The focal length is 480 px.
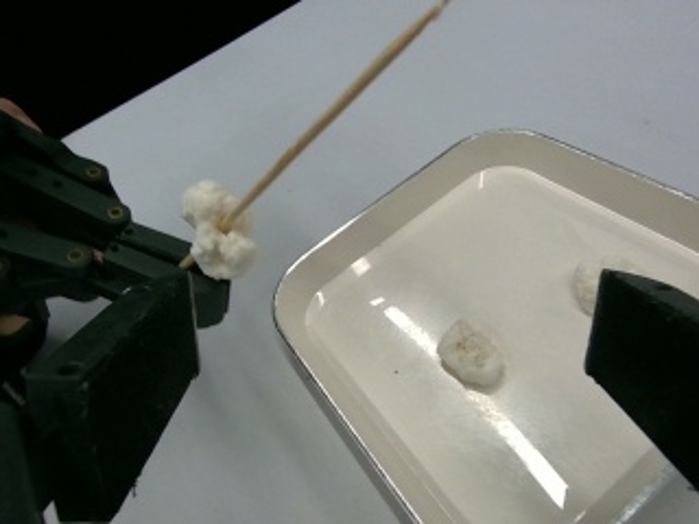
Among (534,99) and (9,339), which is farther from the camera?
(534,99)

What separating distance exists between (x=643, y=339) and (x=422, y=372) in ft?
0.36

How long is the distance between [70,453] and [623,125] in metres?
0.27

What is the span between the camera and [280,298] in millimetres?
210

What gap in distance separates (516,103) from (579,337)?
0.16 metres

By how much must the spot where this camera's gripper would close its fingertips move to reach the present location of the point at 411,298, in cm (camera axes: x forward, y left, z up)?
(9.6, -1.9, -0.9)

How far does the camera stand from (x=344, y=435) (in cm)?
17.9

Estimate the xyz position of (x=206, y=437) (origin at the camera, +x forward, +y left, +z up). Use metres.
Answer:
(0.198, 0.060, -0.073)

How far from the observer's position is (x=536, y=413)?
6.29 inches

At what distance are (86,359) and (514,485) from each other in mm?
134

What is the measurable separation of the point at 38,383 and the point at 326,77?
35.2 cm

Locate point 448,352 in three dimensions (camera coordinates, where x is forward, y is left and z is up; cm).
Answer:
(18.2, -3.8, -3.5)

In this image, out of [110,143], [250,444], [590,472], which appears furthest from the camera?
[110,143]

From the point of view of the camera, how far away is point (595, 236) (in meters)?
0.20

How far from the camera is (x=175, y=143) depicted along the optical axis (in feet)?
1.26

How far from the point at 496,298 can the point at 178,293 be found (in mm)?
141

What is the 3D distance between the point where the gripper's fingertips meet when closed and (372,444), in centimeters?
7.4

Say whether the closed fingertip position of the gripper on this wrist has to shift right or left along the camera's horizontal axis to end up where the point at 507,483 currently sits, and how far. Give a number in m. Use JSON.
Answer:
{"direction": "right", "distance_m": 0.041}

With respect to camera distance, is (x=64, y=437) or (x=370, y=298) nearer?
(x=64, y=437)

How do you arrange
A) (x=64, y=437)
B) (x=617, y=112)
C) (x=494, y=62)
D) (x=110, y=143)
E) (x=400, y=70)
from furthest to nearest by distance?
(x=110, y=143)
(x=400, y=70)
(x=494, y=62)
(x=617, y=112)
(x=64, y=437)

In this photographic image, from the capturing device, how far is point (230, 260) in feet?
0.47

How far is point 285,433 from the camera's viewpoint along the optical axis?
188 mm

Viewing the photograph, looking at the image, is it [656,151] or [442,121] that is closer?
[656,151]

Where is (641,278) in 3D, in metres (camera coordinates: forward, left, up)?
(0.087, -0.054, -0.003)

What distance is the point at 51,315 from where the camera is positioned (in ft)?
0.93

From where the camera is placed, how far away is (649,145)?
0.22 metres

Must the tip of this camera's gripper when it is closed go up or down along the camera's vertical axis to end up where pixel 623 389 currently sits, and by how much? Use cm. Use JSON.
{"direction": "down", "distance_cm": 1.7}
